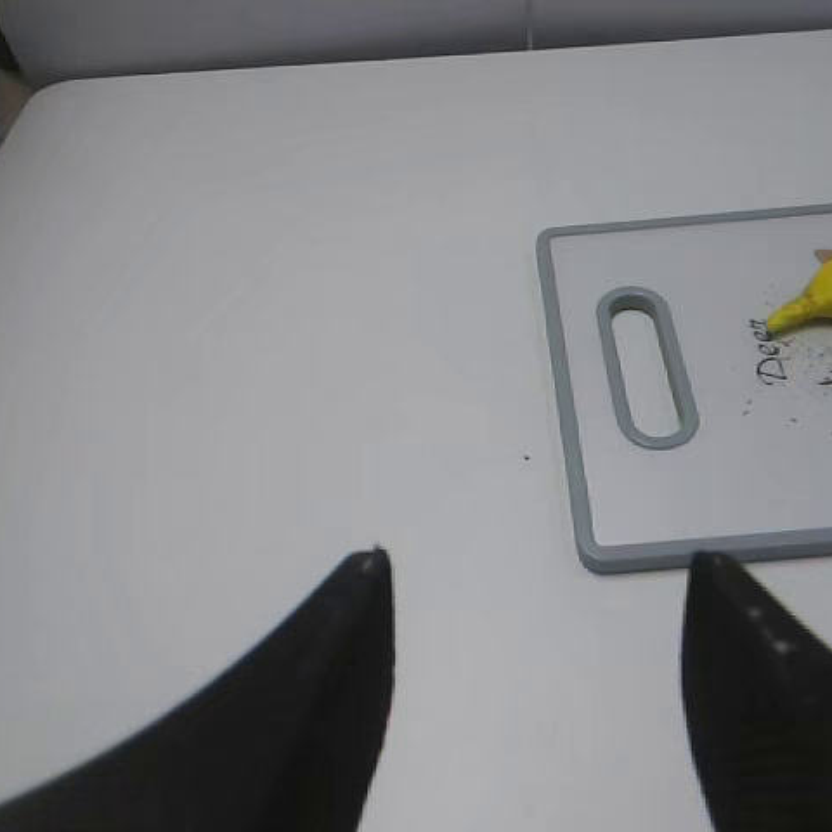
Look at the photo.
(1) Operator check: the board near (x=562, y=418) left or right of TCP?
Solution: right
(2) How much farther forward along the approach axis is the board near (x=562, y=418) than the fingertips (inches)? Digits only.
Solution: 11.5
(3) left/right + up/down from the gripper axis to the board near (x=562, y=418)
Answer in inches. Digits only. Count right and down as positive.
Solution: (0.6, 3.5)
